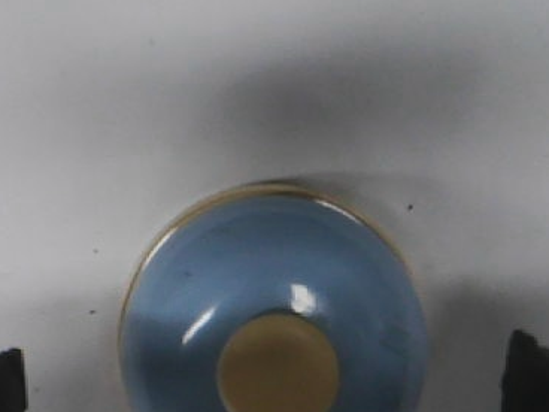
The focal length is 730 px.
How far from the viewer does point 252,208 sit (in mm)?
135

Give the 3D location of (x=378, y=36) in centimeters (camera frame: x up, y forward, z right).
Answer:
(3.7, 16.1, 2.3)

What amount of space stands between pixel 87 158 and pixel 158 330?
4.8 centimetres

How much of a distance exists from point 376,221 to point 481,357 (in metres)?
0.037

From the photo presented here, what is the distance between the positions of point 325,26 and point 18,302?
0.090 metres

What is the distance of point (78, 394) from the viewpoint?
159mm

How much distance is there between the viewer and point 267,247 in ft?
0.424

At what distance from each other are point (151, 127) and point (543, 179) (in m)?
0.086

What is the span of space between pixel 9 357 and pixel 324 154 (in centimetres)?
8.1

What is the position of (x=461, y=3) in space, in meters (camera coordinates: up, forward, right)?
(0.044, 0.162, 0.041)

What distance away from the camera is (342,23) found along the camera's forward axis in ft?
0.529

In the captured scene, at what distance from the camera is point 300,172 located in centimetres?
16.0

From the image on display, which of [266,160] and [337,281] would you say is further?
[266,160]

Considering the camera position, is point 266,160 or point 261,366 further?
point 266,160

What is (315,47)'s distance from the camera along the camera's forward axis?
0.161 meters

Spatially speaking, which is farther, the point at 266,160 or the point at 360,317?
the point at 266,160

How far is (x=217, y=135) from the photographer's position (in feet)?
0.526

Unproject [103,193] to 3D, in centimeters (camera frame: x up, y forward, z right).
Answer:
(0.3, 16.0, -3.7)

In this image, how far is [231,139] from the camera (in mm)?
160

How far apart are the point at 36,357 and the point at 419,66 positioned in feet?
0.345

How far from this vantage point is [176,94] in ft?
0.526
